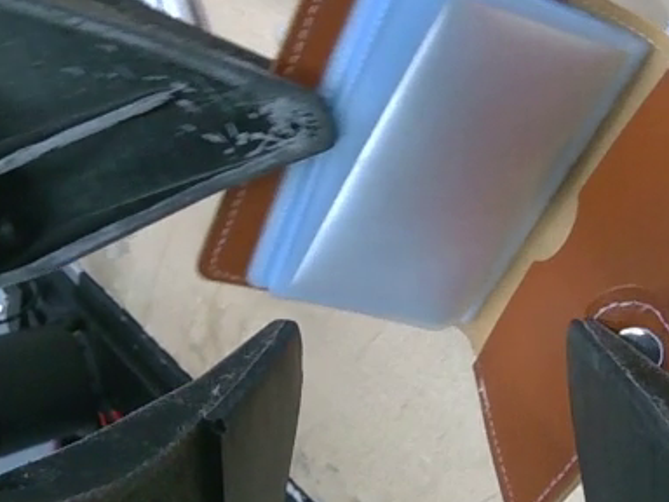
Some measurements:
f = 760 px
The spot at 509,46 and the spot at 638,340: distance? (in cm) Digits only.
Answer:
6.9
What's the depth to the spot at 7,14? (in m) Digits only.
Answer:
0.156
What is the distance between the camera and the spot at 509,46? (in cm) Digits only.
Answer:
16.3
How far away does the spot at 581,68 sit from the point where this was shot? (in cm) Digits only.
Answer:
16.9
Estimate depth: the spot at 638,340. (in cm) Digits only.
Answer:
14.2
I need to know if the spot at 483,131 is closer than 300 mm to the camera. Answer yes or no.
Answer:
yes
